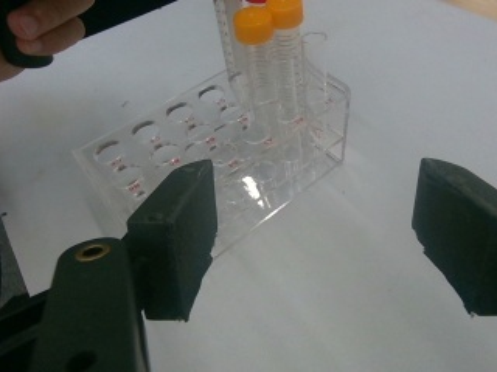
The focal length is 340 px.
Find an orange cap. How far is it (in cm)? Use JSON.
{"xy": [253, 24], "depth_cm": 17.4}
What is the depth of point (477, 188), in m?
0.080
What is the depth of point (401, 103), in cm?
30.6
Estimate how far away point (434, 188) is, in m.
0.089
